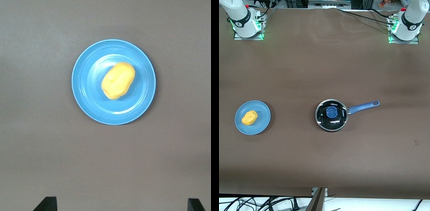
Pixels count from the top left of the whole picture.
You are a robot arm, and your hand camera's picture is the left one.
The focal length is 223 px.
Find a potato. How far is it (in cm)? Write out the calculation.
Location: (118, 81)
Edges: (108, 97), (127, 62)
Apparent size = sqrt((127 - 108)^2 + (97 - 62)^2) = 40 px
Actual size ≈ 8.9 cm
Depth = focal length * actual size / apparent size = 223 * 8.9 / 40 = 49.6 cm
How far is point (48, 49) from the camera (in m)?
0.539
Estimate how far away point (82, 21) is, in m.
0.523
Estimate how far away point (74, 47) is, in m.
0.535
